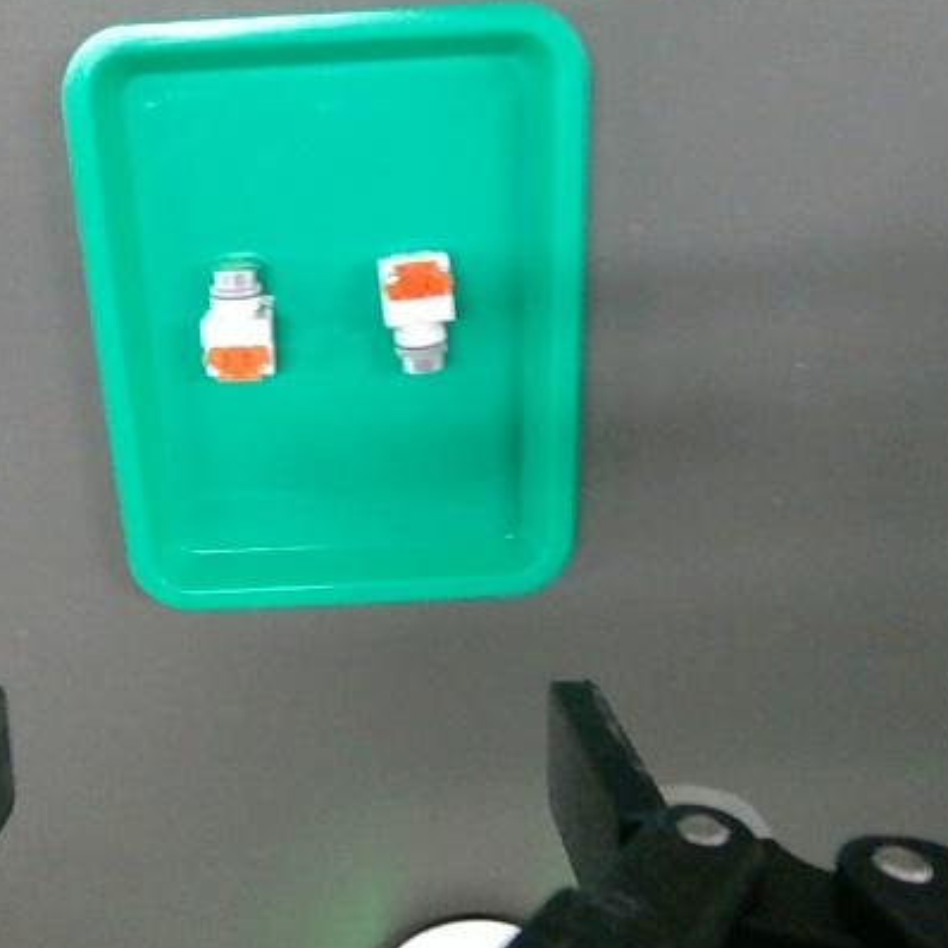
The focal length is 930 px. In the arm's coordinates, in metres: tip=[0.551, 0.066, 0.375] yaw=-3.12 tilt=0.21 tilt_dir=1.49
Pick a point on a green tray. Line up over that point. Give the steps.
Green tray: pixel (320, 146)
Spot straight below the gripper: (335, 311)
Error right in the picture ≈ -0.005 m
Error up in the picture ≈ 0.091 m
Picture right, in the arm's axes = (cos(yaw), sin(yaw)) = (cos(-3.12), sin(-3.12)) = (-1.000, -0.022)
Picture up, in the arm's axes = (-sin(yaw), cos(yaw)) = (0.022, -1.000)
Move = error right * picture right + error up * picture up = -0.005 * (-1.000, -0.022) + 0.091 * (0.022, -1.000) = (0.007, -0.091) m
Goal = tip + move = (0.551, 0.066) + (0.007, -0.091) = (0.558, -0.025) m
Length of the move = sqrt(0.007^2 + (-0.091)^2) = 0.091 m
Already lined up (within 0.02 m)? 0.091 >= 0.02, so no
